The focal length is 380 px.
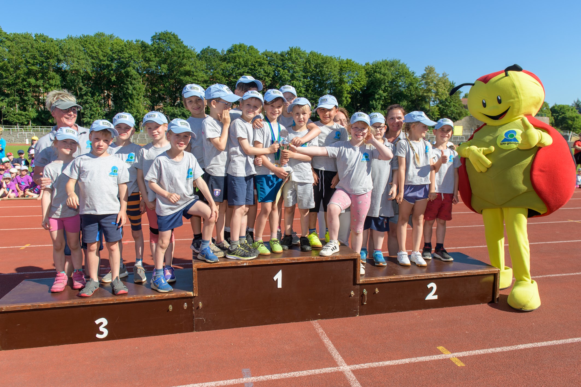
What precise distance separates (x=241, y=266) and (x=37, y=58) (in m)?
54.6

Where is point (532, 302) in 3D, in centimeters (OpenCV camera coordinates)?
(273, 123, 427)

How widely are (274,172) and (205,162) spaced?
0.77 m

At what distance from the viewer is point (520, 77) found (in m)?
4.21

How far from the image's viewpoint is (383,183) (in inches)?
183

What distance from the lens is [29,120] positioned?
43875mm

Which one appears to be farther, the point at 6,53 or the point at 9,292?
the point at 6,53

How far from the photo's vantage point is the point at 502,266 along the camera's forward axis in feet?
16.0

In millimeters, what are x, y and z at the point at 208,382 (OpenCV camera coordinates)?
(-662, 1532, 3074)

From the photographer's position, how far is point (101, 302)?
3543 millimetres

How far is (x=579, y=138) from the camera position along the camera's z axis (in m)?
15.1

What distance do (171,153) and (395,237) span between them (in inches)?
128

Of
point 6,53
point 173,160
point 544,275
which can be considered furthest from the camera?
point 6,53

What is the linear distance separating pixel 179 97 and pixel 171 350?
5019cm

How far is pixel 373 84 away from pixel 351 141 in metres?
57.9

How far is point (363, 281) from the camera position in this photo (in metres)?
4.15

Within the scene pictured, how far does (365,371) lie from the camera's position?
322 centimetres

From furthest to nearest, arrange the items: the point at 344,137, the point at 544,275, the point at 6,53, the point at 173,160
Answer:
the point at 6,53 → the point at 544,275 → the point at 344,137 → the point at 173,160

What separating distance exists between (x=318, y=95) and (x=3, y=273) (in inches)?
2064

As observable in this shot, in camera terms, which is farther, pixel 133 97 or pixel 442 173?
pixel 133 97

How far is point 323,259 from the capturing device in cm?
401

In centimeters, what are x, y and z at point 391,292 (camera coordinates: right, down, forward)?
(115, 112, 430)

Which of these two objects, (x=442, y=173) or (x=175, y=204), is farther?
(x=442, y=173)
